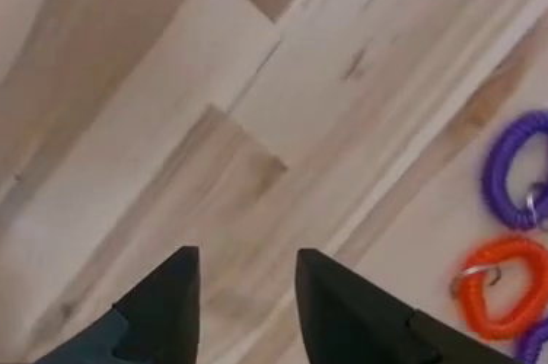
In top-left-origin pixel coordinates, would checking whether the y of the orange coil keychain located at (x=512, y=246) exceeds the y of the purple coil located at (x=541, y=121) return true?
A) yes
B) no
-> A
If y increases upward from the bottom of the image, is the y of the orange coil keychain minus the y of the purple coil positive or negative?
A) positive
B) negative
-> B
If the robot turned its wrist camera as little as possible so that the purple coil just slipped out of view, would it turn right or left?
A) left
B) right
-> A
